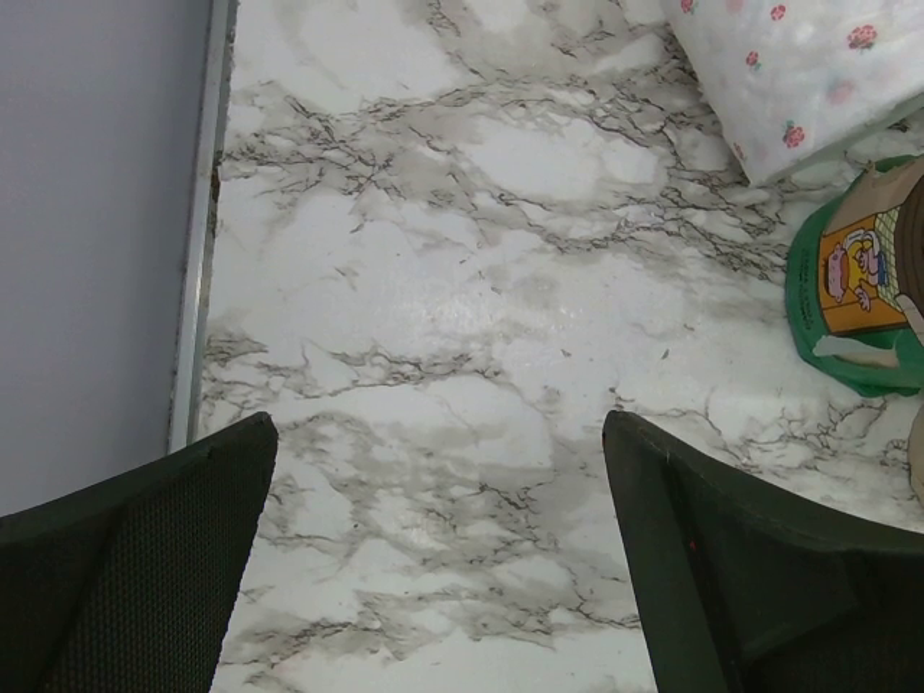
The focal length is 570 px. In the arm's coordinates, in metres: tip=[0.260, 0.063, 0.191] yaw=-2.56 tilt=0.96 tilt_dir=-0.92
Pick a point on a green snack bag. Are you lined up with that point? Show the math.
Green snack bag: at (855, 267)
Going straight down, the gripper lands at: (483, 410)
Offset right in the picture: about 0.167 m
Offset up in the picture: about 0.061 m
Picture right, in the arm's axes = (cos(yaw), sin(yaw)) = (cos(-2.56), sin(-2.56)) = (-0.836, -0.549)
Picture up, in the arm's axes = (-sin(yaw), cos(yaw)) = (0.549, -0.836)
Move = offset right * picture right + offset up * picture up = 0.167 * (-0.836, -0.549) + 0.061 * (0.549, -0.836) = (-0.106, -0.143) m
New position = tip + move = (0.260, 0.063) + (-0.106, -0.143) = (0.154, -0.080) m
Length of the move = sqrt((-0.106)^2 + (-0.143)^2) = 0.178 m
Lined up (within 0.02 m)? 0.178 >= 0.02, so no
